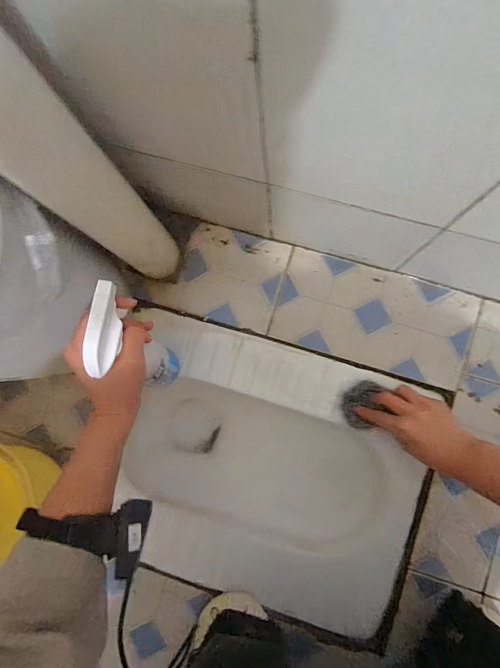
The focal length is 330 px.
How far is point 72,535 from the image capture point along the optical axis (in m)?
0.30

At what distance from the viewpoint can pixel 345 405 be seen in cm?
51.0

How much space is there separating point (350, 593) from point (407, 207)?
0.54 metres

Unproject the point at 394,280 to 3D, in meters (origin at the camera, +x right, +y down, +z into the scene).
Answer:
(0.222, -0.080, 0.520)

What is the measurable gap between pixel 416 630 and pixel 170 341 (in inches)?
21.28

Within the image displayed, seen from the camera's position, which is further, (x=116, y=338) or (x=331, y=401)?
(x=331, y=401)

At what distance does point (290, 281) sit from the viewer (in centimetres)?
53.6

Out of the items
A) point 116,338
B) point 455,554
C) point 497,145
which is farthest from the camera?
point 455,554

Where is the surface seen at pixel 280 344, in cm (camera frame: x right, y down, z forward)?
(4.8, 1.8, 53.2)

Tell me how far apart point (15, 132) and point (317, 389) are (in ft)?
1.49

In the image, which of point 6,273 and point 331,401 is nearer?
point 6,273

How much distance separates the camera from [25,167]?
0.943 ft

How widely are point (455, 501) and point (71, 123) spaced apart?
2.099 feet

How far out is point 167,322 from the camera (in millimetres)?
536

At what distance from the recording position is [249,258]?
54.9 cm

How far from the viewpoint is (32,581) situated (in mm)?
275

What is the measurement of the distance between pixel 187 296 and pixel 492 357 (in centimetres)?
47.7

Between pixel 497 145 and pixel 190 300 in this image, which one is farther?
pixel 190 300

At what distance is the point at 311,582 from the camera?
1.658 feet

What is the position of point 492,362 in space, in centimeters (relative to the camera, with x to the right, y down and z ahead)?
(36.2, 4.4, 49.7)

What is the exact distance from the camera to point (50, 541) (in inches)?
11.63

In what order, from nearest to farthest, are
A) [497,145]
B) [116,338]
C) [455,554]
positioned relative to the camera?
1. [497,145]
2. [116,338]
3. [455,554]

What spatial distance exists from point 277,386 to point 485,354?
315 mm
